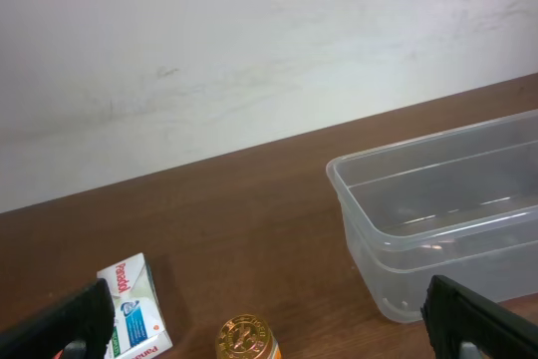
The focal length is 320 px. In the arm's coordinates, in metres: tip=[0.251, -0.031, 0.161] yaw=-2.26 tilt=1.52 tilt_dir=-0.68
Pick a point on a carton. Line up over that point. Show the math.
Carton: at (141, 340)
Spot straight below the gripper: below the image
Offset right in the image ≈ -0.137 m
Offset up in the image ≈ 0.101 m
Image right, in the arm's axes = (cos(yaw), sin(yaw)) = (cos(-2.26), sin(-2.26)) = (-0.636, -0.772)
Image up, in the arm's axes = (-sin(yaw), cos(yaw)) = (0.772, -0.636)
Move = offset right × image right + offset up × image up = -0.137 × (-0.636, -0.772) + 0.101 × (0.772, -0.636) = (0.165, 0.042) m
Target = tip + move = (0.251, -0.031) + (0.165, 0.042) = (0.416, 0.011) m
Length of the move = √(0.165² + 0.042²) = 0.170 m
Lined up before the move (within 0.02 m)? 0.170 ≥ 0.02, so no
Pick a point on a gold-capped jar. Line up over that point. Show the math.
Gold-capped jar: at (245, 340)
Spot straight below the gripper: below the image
Offset right in the image ≈ -0.041 m
Offset up in the image ≈ 0.071 m
Image right, in the arm's axes = (cos(yaw), sin(yaw)) = (cos(-2.26), sin(-2.26)) = (-0.636, -0.772)
Image up, in the arm's axes = (-sin(yaw), cos(yaw)) = (0.772, -0.636)
Move = offset right × image right + offset up × image up = -0.041 × (-0.636, -0.772) + 0.071 × (0.772, -0.636) = (0.081, -0.014) m
Target = tip + move = (0.251, -0.031) + (0.081, -0.014) = (0.332, -0.045) m
Length of the move = √(0.081² + (-0.014)²) = 0.082 m
Lined up before the move (within 0.02 m)? 0.082 ≥ 0.02, so no
